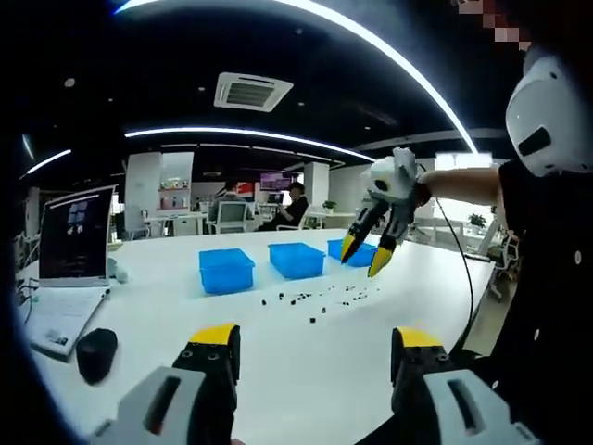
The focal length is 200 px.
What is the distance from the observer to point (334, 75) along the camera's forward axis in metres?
1.770

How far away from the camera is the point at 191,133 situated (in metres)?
3.223

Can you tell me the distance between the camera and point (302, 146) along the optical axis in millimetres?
4547

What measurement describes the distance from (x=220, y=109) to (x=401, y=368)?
3.574m

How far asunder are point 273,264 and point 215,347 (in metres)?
0.491

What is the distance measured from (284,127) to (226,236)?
10.935ft

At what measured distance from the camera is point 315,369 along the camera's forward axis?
18.9 centimetres

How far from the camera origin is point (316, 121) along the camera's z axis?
10.463 feet

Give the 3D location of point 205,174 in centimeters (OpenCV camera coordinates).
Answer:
(-284.7, -175.6, 450.7)

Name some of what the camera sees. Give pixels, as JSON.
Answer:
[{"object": "white sleeve", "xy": [546, 117]}]

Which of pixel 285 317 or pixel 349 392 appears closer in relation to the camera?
pixel 349 392

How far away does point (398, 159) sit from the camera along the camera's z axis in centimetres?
25.0

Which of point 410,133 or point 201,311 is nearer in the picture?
point 201,311

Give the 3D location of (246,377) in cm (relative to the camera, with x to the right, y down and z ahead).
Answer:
(-6.9, 15.0, 16.6)

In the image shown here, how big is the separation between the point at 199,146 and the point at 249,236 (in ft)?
14.686

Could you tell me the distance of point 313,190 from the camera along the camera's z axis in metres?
5.124

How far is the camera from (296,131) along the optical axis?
3649mm
